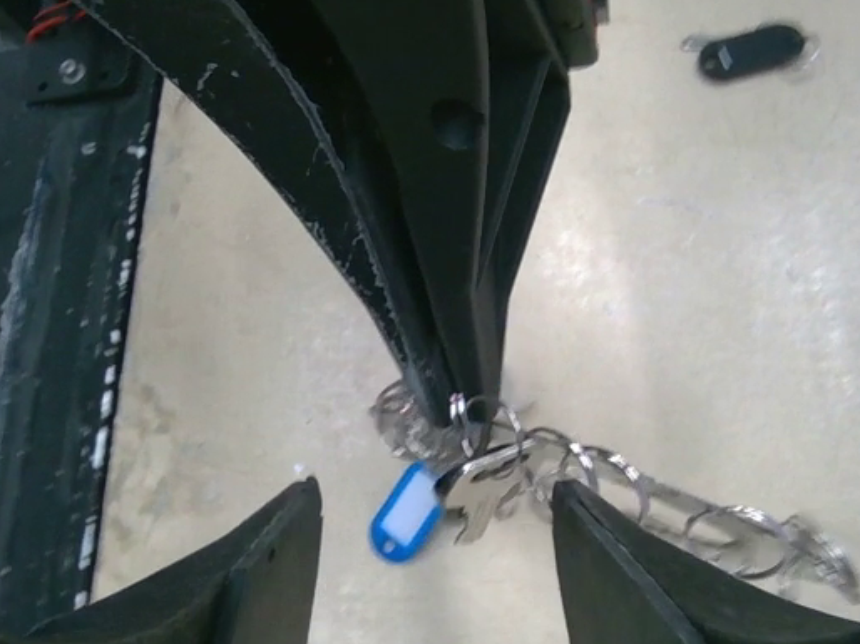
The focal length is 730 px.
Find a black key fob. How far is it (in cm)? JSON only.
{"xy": [745, 54], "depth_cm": 33.9}
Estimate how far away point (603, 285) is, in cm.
32.2
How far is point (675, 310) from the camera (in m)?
0.31
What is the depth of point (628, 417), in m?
0.30
